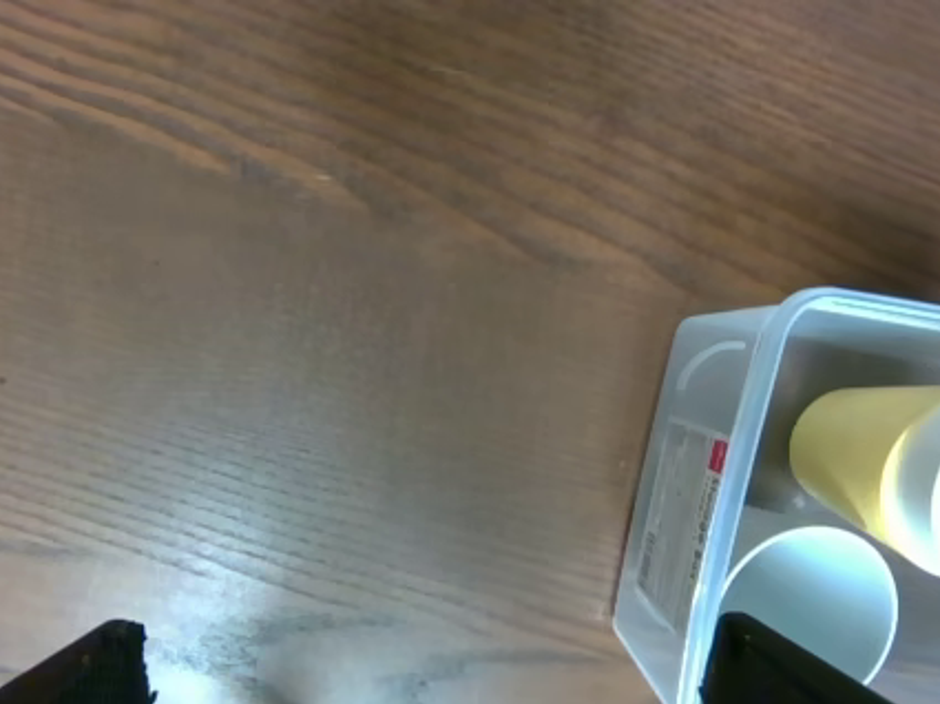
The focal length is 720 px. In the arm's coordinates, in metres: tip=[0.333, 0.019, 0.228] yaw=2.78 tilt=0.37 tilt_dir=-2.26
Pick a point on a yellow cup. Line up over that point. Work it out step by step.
Yellow cup: at (865, 430)
Where the gripper would land: (344, 419)
Error right in the image: about 0.207 m
Error up in the image: about 0.004 m
Image right, in the arm's axes = (cos(yaw), sin(yaw)) = (cos(2.78), sin(2.78)) = (-0.935, 0.354)
Image up, in the arm's axes = (-sin(yaw), cos(yaw)) = (-0.354, -0.935)
Move = error right * image right + error up * image up = 0.207 * (-0.935, 0.354) + 0.004 * (-0.354, -0.935) = (-0.195, 0.070) m
Goal = tip + move = (0.333, 0.019) + (-0.195, 0.070) = (0.138, 0.089) m
Length of the move = sqrt((-0.195)^2 + 0.070^2) = 0.207 m
Lined up before the move (within 0.02 m)? 0.207 >= 0.02, so no
